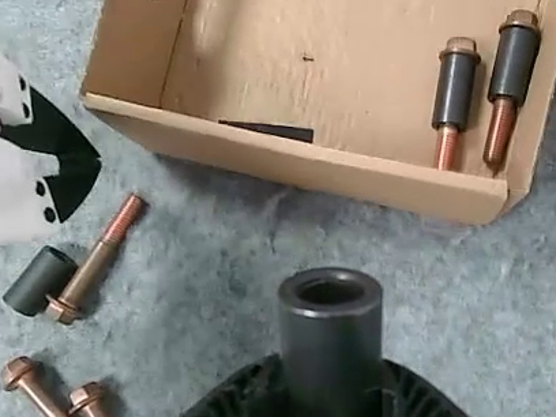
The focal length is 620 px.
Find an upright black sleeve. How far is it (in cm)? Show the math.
Location: (330, 331)
Edge pixels: (284, 370), (380, 370)
Span in the image = 380 - 284 = 96 px
Physical span: about 2.0 cm
Distance = focal length * physical span / span in the image = 620 * 2.0 / 96 = 12.9 cm
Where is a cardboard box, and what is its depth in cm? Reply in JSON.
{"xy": [215, 53], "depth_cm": 33.4}
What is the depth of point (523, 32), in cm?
30.3
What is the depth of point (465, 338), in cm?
30.9
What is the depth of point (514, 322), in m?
0.308
